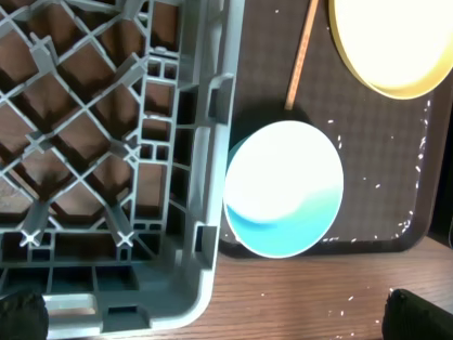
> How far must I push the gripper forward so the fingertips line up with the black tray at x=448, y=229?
~27.0cm
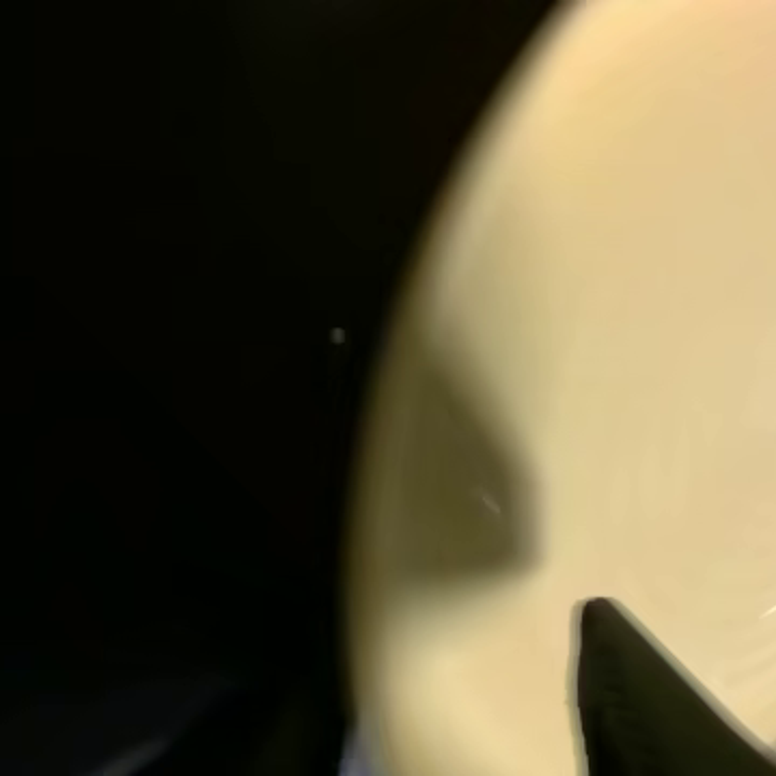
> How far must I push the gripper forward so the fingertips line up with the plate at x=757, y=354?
~4.4cm
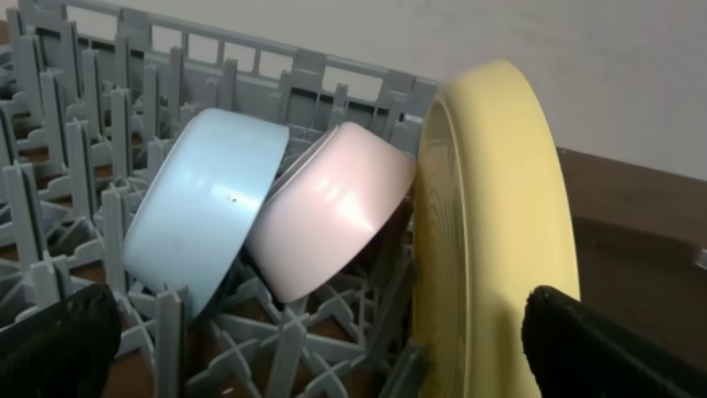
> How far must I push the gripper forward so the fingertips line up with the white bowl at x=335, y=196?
~12.6cm
